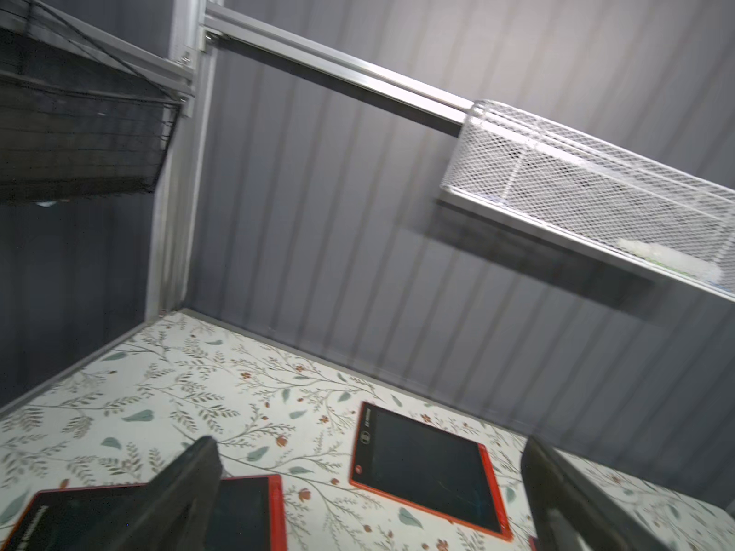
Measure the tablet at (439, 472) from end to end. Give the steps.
Real span ≈ 22.3 cm
Endpoints: (354, 442), (500, 495)
Apparent span = √((500 − 354)² + (495 − 442)²) = 155 px
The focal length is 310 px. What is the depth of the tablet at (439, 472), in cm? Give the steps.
Distance = focal length × real span / apparent span = 310 × 22.3 / 155 = 44.6 cm
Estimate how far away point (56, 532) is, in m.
0.264
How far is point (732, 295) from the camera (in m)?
0.382
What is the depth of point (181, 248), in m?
0.577
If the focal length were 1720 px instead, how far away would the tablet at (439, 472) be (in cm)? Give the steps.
Distance = focal length × real span / apparent span = 1720 × 22.3 / 155 = 247.5 cm
